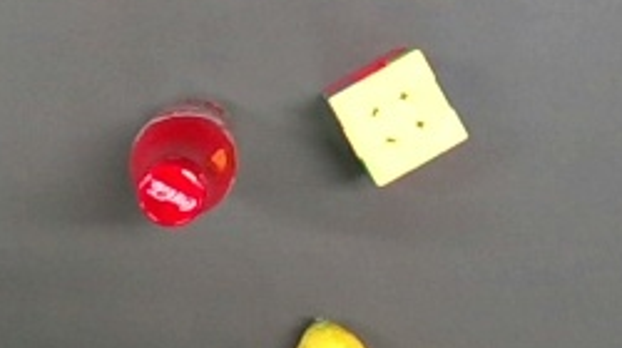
Does the bottle located at x=185, y=152 lie within pixel columns 0 to width / 2?
yes
Which is horizontally closer to the left edge of the image, the bottle located at x=185, y=152 or the colourful cube located at x=396, y=115?
the bottle
